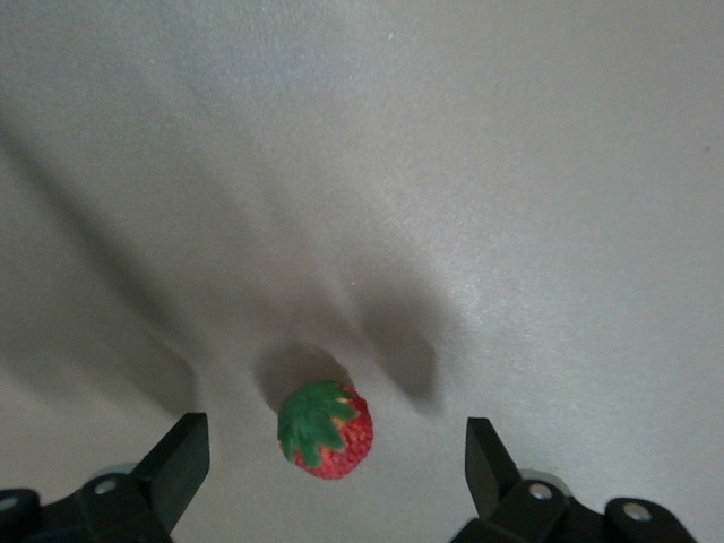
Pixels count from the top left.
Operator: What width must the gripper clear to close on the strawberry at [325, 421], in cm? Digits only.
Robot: 3.2
